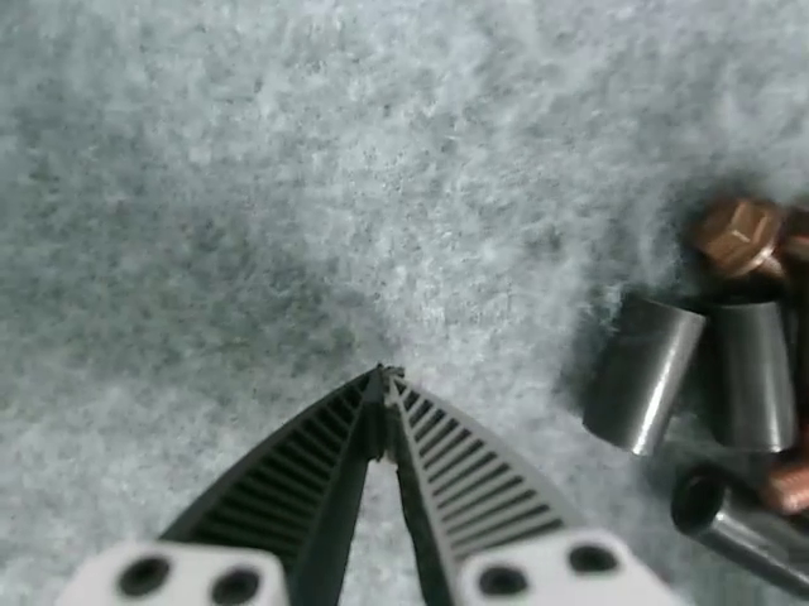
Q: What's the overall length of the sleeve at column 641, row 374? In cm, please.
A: about 3.3 centimetres
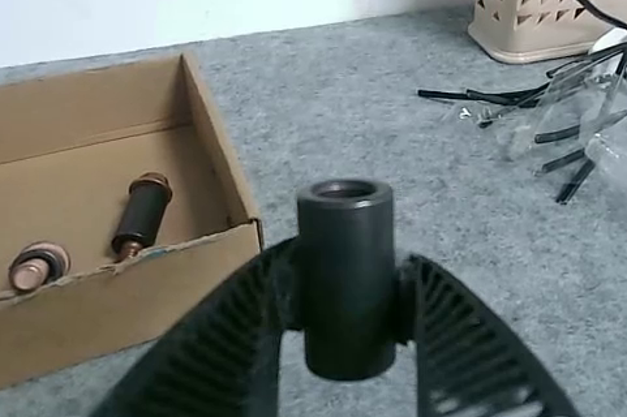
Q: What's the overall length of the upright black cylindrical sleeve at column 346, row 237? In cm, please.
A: about 4.1 centimetres
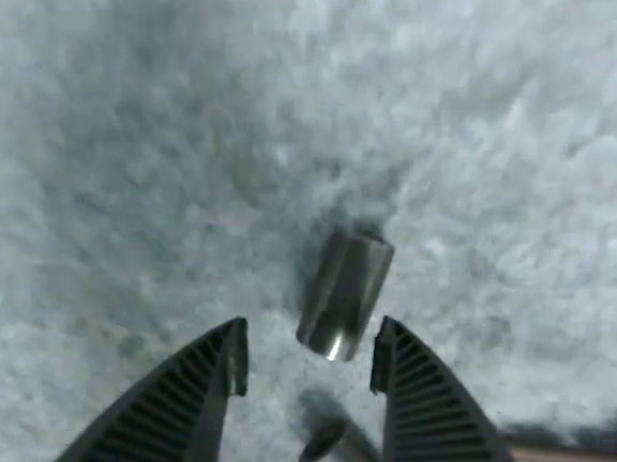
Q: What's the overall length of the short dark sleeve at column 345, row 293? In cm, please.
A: about 3.7 centimetres
